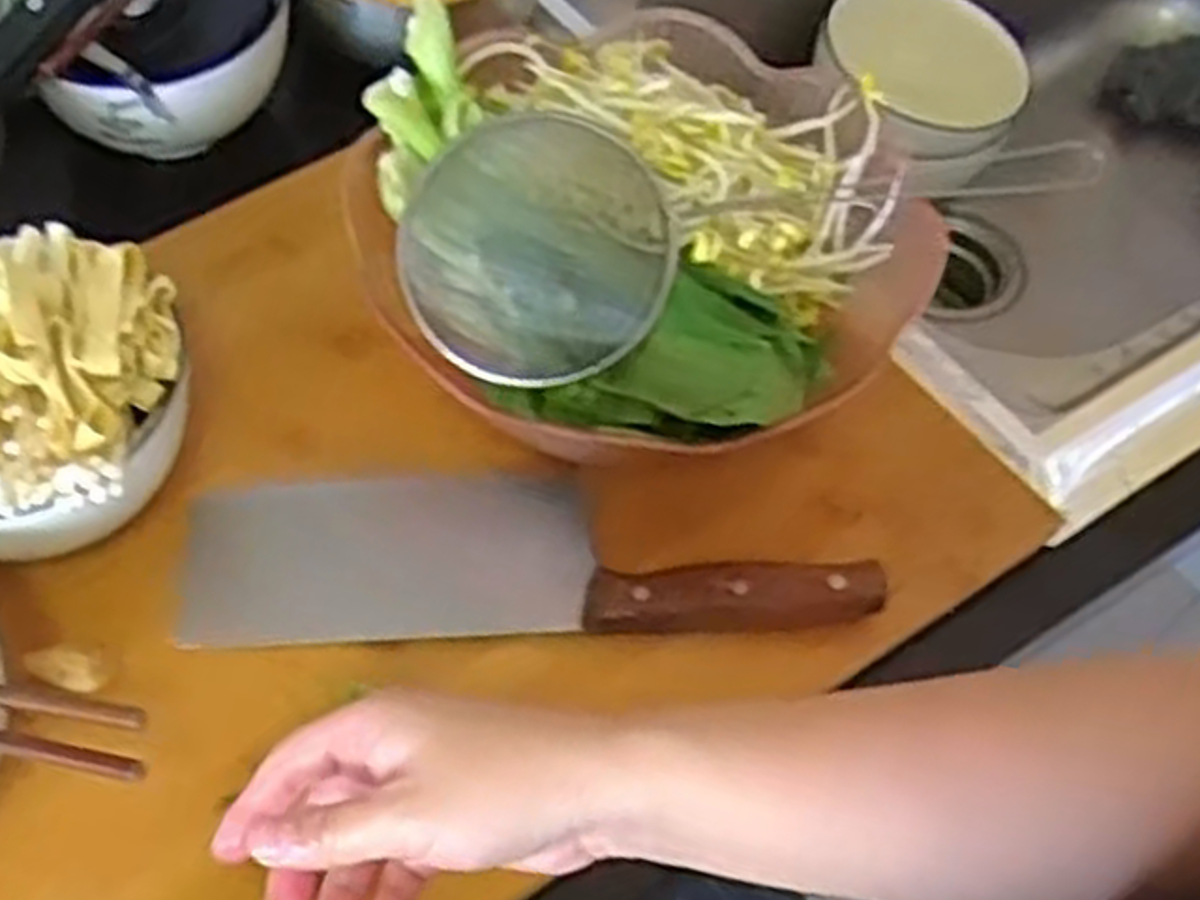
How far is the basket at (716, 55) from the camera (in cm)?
58.7
